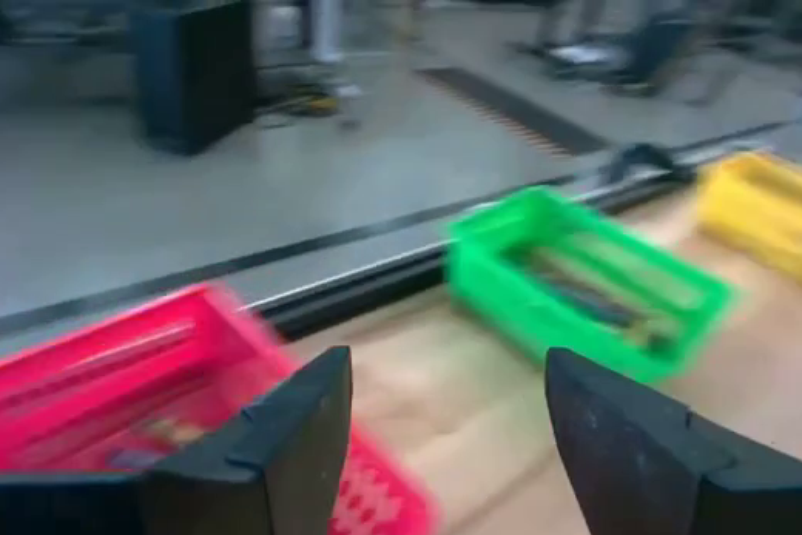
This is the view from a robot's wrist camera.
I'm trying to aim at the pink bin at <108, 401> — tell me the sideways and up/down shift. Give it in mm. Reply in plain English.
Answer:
About 143 mm left and 70 mm down.
